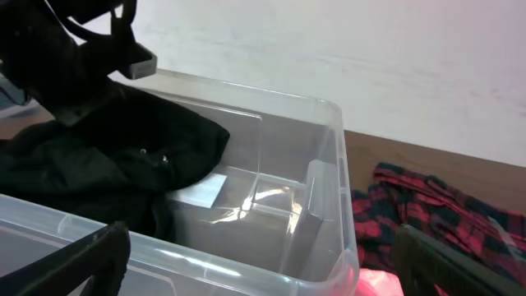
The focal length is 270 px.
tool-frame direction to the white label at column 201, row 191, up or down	down
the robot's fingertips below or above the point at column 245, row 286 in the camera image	above
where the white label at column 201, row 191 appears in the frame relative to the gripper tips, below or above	above
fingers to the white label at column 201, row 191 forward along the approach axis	8.7 in
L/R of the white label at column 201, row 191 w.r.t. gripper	left
